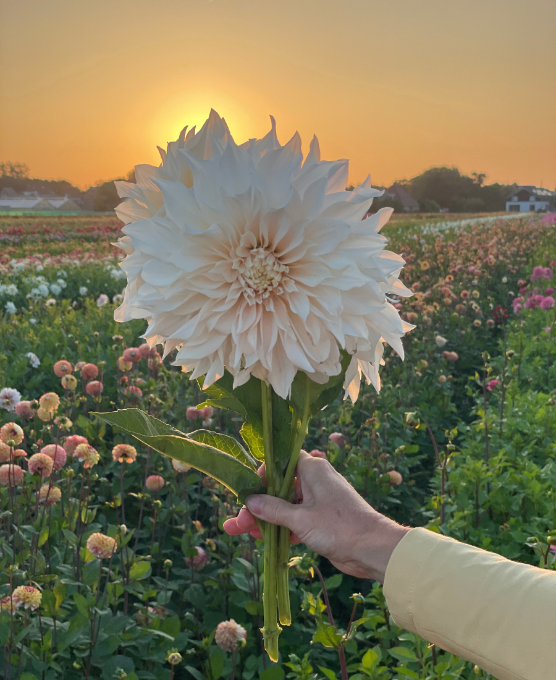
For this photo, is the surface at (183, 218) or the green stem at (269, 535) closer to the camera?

the surface at (183, 218)

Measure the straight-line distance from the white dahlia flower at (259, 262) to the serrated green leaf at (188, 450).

175 mm

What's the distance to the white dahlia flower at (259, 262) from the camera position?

664 mm

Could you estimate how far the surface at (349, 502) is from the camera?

798 mm

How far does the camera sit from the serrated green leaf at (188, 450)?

728 mm

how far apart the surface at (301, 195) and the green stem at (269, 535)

313 mm

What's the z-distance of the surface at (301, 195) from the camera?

657 mm

